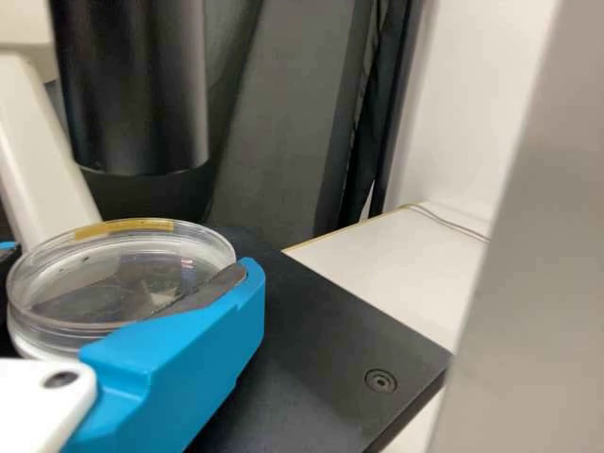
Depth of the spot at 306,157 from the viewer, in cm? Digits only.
74.8
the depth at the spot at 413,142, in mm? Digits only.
684
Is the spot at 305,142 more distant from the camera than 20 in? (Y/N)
Y
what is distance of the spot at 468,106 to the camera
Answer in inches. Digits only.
23.9
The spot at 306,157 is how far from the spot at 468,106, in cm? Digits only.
27.3
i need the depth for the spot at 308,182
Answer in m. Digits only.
0.778
